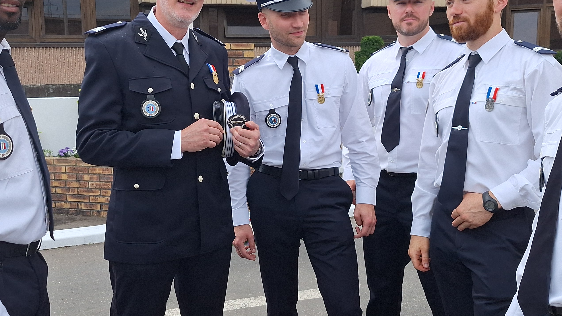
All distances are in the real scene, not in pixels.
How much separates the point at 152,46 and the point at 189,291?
1183mm

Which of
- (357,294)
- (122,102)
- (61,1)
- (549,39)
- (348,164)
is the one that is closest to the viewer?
(122,102)

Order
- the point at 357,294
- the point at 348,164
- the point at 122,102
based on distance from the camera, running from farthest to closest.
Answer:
the point at 348,164, the point at 357,294, the point at 122,102

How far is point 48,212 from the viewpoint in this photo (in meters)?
2.15

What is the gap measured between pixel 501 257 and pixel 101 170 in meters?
5.21

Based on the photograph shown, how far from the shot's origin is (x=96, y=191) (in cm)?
701

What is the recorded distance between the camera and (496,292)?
264 centimetres

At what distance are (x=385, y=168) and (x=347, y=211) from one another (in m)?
0.63

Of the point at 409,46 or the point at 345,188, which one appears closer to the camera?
the point at 345,188

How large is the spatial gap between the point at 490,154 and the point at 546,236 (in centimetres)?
99

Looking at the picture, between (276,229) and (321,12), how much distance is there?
12.5 meters

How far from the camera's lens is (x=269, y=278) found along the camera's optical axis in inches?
133

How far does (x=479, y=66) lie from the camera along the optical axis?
2.92 metres

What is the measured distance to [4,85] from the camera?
202 centimetres

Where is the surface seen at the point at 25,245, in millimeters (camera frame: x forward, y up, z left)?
(1990, -298, 869)

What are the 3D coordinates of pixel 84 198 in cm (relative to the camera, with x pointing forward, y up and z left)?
(709, -49, 238)

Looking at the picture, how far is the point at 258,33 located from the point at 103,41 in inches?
467

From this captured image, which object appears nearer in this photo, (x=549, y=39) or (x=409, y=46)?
(x=409, y=46)

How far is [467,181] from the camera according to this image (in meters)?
2.85

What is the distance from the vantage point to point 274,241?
3313 millimetres

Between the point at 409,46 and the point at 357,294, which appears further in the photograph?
the point at 409,46

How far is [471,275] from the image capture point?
2826 millimetres

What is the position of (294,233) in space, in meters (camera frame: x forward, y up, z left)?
(3.29, -0.42, -0.07)
